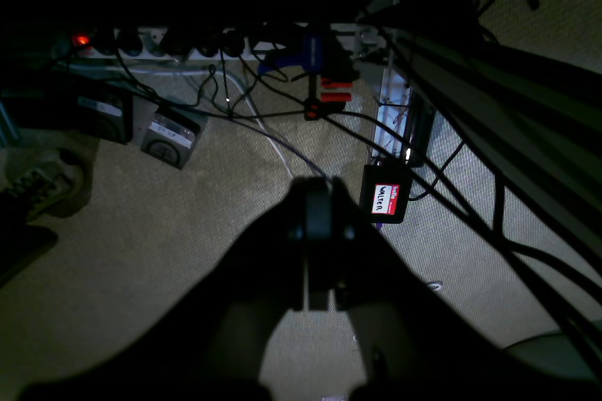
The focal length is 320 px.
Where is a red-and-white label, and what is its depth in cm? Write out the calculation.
Location: (384, 200)
Edge pixels: (383, 214), (388, 183)
Span in the image = √((388 − 383)² + (214 − 183)²) = 31 px
Physical span ≈ 6.8 cm
Distance from the camera = focal length × physical span / span in the image = 320 × 6.8 / 31 = 70.2 cm
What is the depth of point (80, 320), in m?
1.02
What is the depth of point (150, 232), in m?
0.83
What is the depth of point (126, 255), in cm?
87.4
